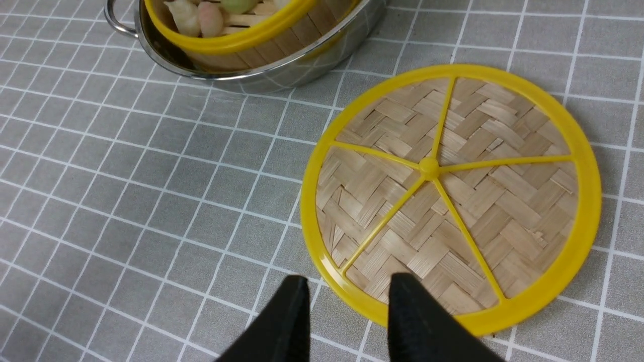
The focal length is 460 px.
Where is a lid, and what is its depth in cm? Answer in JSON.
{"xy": [466, 210], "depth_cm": 32.5}
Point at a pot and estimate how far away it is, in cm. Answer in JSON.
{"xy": [294, 71], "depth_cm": 40.9}
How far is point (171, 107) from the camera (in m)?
0.51
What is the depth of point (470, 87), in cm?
37.5
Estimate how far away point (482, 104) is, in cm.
36.1
